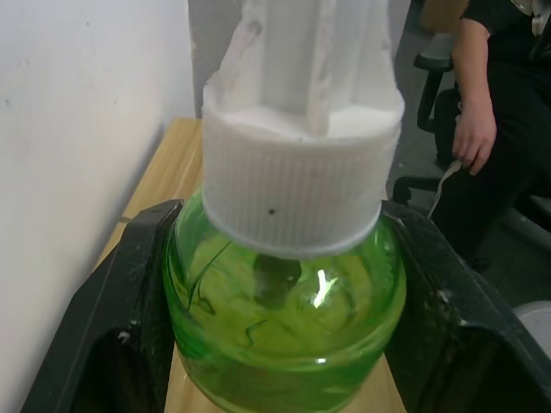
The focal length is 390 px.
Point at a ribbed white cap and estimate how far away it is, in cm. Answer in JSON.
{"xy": [299, 182], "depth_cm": 5.4}
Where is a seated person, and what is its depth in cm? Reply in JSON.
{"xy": [482, 89], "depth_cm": 85.1}
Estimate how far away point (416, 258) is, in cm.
6.5
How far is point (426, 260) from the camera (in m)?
0.065
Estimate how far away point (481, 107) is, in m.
0.846
